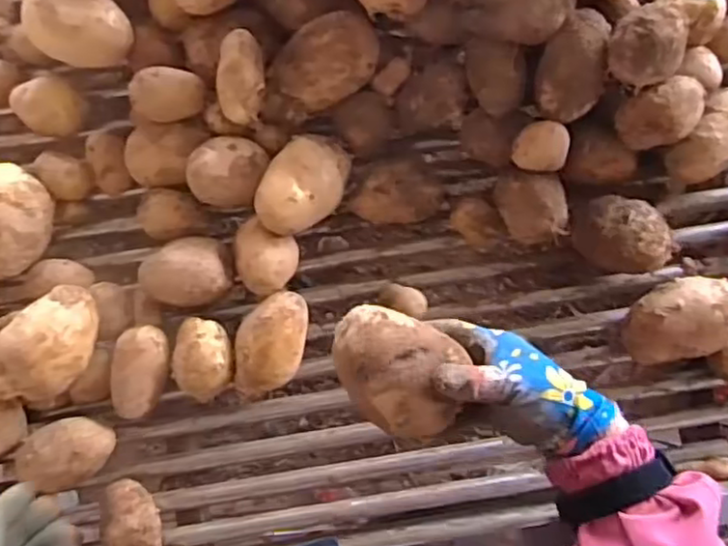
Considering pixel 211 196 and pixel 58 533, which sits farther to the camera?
pixel 211 196

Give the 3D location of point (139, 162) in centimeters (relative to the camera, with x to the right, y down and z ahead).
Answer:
(-20.6, -9.9, 64.0)

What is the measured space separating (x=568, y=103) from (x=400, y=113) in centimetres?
15.4

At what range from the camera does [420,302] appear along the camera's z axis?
619mm

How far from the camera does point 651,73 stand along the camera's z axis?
57.9cm

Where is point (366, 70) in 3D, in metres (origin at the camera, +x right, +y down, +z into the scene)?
(0.002, -0.178, 0.625)

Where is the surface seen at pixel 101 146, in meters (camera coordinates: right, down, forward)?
(-0.244, -0.116, 0.650)

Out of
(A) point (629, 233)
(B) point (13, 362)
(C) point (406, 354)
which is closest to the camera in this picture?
(C) point (406, 354)

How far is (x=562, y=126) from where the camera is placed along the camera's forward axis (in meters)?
0.60

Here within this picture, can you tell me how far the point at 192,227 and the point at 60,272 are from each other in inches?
4.96

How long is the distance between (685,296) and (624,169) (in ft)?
0.42

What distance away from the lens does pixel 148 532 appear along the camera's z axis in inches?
22.34

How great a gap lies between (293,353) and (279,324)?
0.03 m

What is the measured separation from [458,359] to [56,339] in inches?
12.73

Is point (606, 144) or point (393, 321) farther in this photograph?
point (606, 144)

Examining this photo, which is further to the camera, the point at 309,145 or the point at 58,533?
the point at 309,145

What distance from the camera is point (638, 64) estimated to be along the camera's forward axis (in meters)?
0.57

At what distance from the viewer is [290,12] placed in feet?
2.08

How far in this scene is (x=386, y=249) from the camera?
0.65 metres

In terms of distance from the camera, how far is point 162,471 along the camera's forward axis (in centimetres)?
62.8

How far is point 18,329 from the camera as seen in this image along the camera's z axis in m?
0.55

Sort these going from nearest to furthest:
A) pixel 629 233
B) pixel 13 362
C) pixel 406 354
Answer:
pixel 406 354 → pixel 13 362 → pixel 629 233

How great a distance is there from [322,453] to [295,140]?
3.156ft
